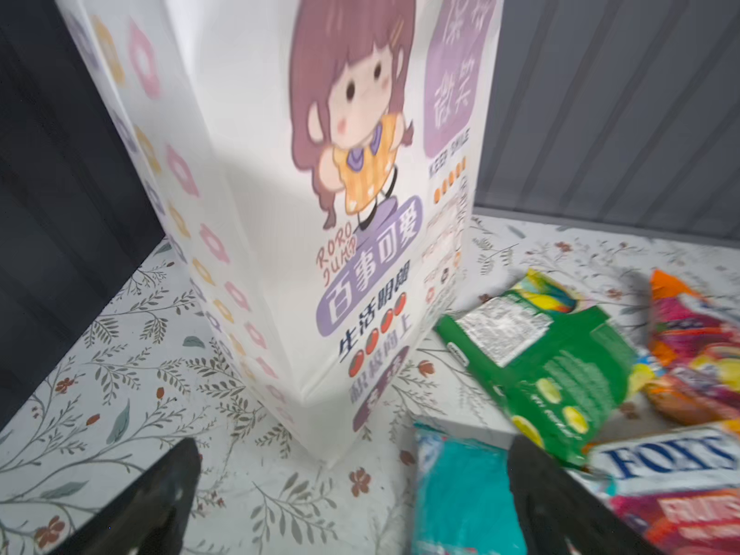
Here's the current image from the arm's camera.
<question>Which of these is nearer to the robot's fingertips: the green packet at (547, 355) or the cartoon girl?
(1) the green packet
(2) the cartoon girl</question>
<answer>2</answer>
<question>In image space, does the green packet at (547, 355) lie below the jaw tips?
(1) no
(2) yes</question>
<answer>1</answer>
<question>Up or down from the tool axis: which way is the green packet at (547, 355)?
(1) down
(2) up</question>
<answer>1</answer>
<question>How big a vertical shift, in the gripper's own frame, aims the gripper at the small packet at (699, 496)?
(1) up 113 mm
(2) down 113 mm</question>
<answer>2</answer>
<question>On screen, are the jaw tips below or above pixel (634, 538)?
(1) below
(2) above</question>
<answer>2</answer>
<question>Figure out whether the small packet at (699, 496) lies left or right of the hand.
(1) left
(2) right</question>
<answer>2</answer>
